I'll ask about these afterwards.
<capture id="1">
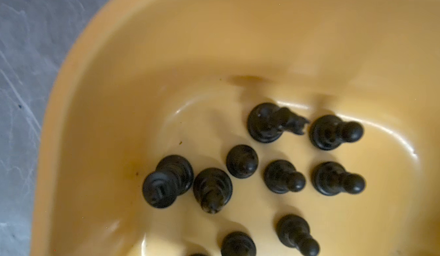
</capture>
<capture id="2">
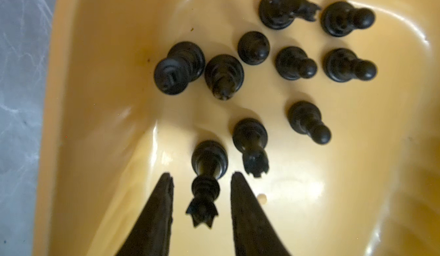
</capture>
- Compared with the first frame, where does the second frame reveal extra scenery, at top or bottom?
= bottom
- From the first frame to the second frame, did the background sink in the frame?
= no
